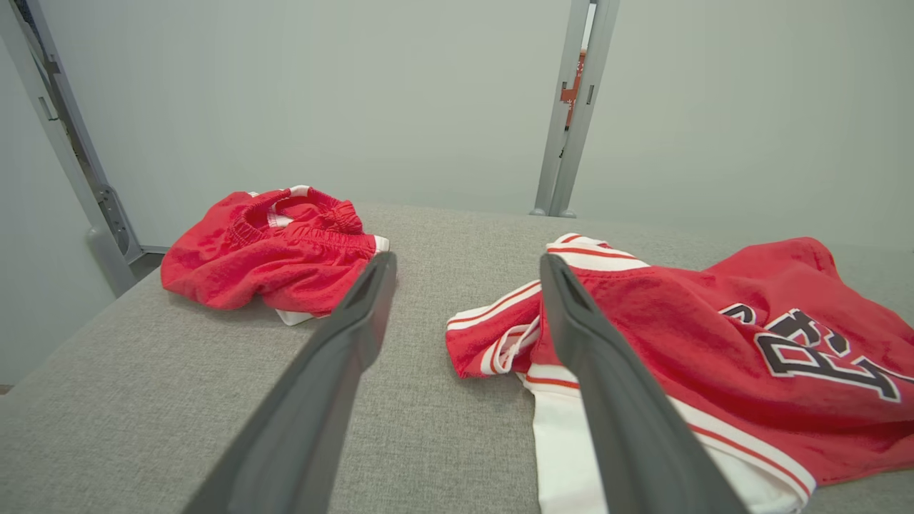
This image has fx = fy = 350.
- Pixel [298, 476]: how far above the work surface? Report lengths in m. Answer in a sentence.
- Relative to the work surface, the height of pixel [298, 476] is 0.13 metres.
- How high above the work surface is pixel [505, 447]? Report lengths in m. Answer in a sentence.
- Pixel [505, 447] is 0.00 metres above the work surface.
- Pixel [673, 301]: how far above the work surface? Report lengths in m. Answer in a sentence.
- Pixel [673, 301] is 0.06 metres above the work surface.
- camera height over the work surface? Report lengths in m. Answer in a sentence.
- The camera is 0.19 metres above the work surface.
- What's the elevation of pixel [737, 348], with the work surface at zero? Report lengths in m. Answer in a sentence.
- Measured up from the work surface, pixel [737, 348] is at 0.04 metres.
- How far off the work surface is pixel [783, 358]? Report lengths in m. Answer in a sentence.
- Relative to the work surface, the height of pixel [783, 358] is 0.04 metres.
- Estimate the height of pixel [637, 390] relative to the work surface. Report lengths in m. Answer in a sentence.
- Relative to the work surface, the height of pixel [637, 390] is 0.14 metres.
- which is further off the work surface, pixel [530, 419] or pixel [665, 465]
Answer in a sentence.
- Of pixel [530, 419] and pixel [665, 465], pixel [665, 465] is higher.
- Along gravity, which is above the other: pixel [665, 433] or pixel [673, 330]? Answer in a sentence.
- Of pixel [665, 433] and pixel [673, 330], pixel [665, 433] is higher.
